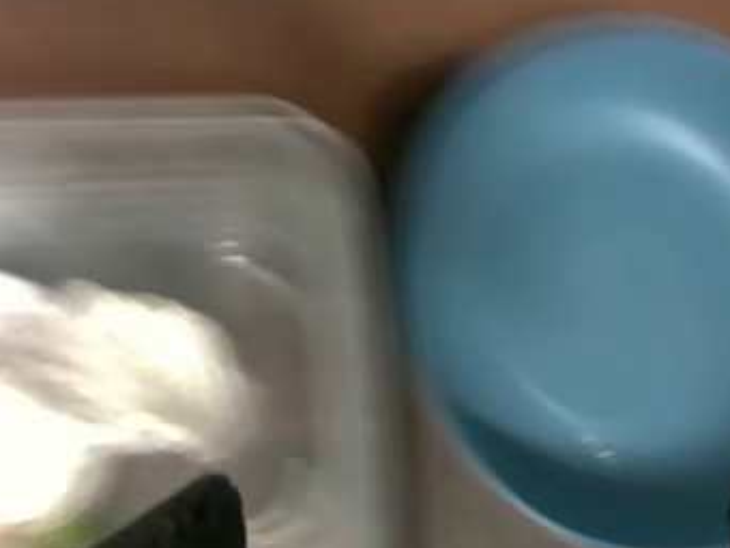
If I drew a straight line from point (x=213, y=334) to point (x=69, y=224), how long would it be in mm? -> Roughly 68 mm.
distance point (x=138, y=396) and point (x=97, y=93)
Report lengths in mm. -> Roughly 138 mm.
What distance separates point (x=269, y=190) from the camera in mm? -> Roughly 289 mm.
